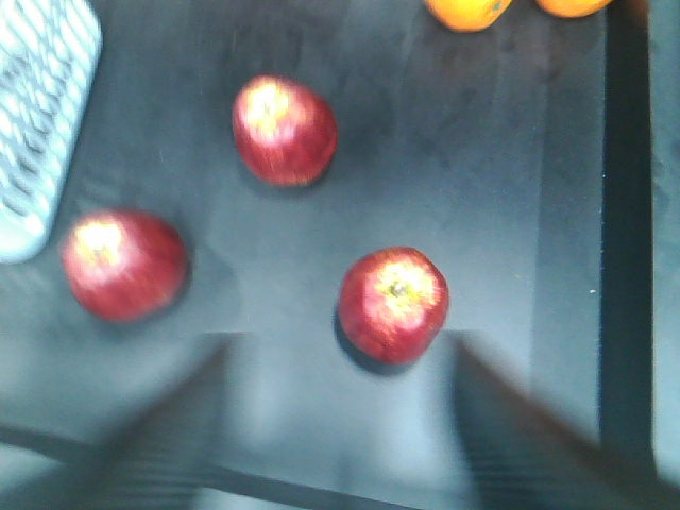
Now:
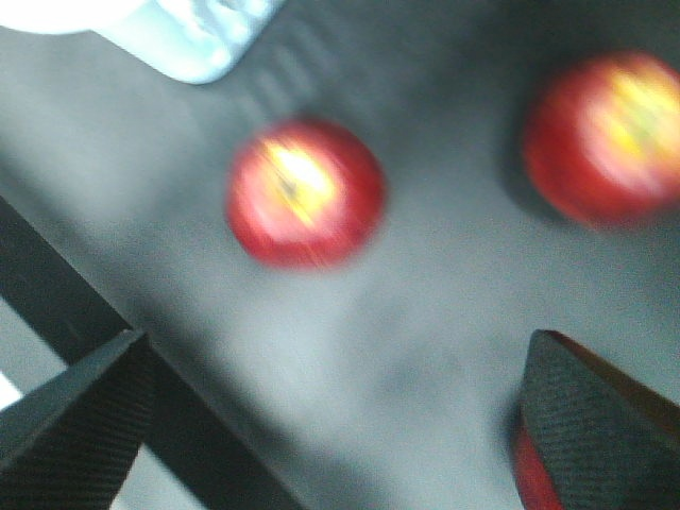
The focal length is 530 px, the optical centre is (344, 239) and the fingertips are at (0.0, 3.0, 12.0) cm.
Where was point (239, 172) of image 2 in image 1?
[66, 259]
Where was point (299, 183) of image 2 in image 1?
[102, 243]
